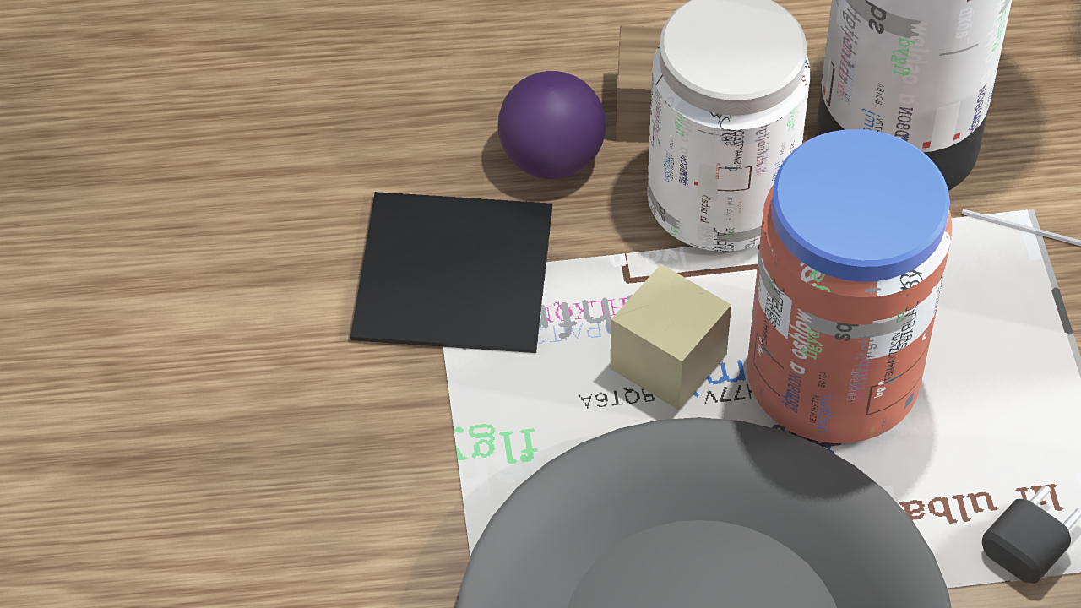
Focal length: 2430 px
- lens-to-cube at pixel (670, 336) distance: 3.9 ft.
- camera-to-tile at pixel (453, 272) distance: 4.1 ft.
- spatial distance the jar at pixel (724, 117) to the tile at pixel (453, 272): 0.6 ft.
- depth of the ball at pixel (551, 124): 4.1 ft.
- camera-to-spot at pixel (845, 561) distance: 3.7 ft.
